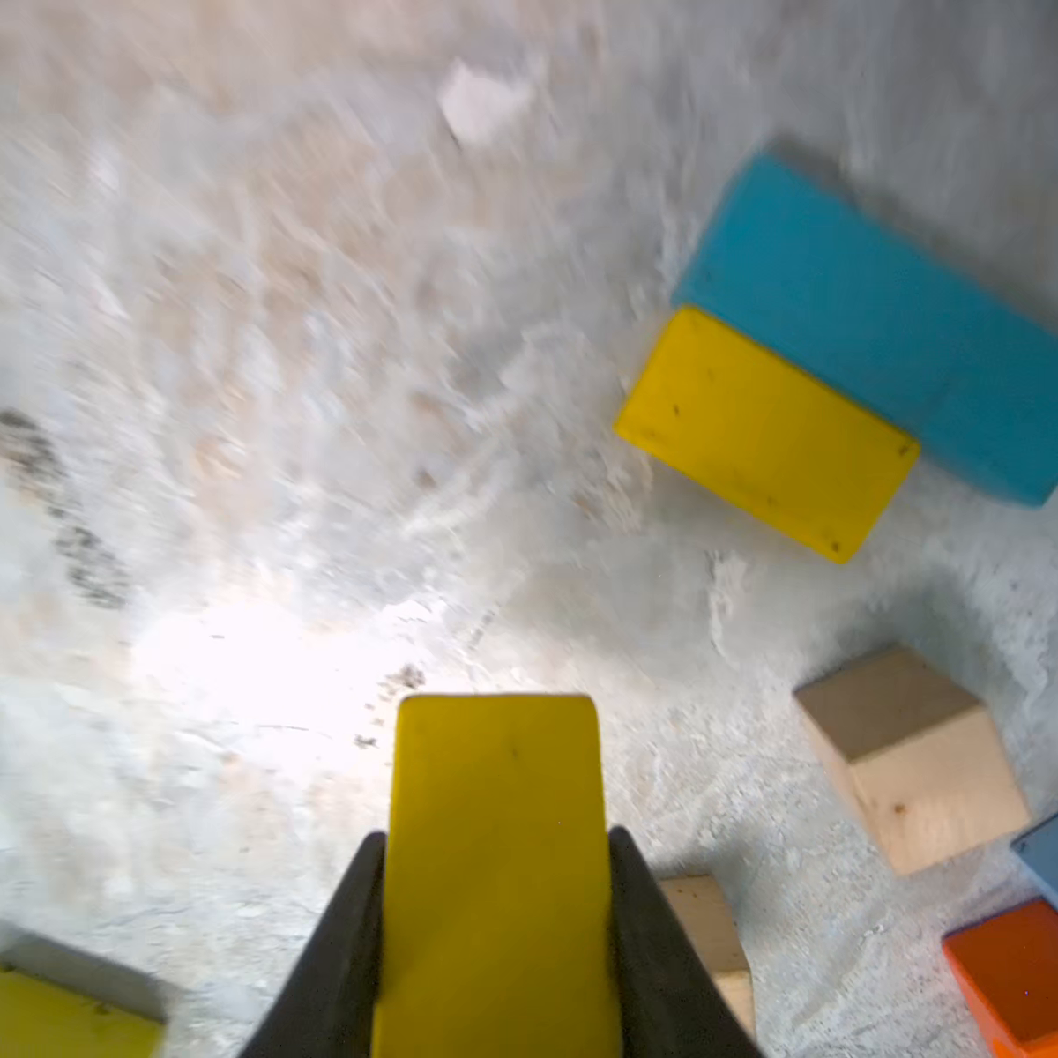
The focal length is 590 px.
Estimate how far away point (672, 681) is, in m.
0.154
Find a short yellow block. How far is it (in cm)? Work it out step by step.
Position in the image: (726, 409)
Edges: (647, 365), (885, 506)
Apparent size = sqrt((885 - 647)^2 + (506 - 365)^2) = 277 px
Physical size ≈ 6.0 cm
Depth = focal length * physical size / apparent size = 590 * 6.0 / 277 = 12.8 cm
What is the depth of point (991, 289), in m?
0.133
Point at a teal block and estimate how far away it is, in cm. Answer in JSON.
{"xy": [820, 284], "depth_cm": 12.2}
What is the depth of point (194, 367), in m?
0.143
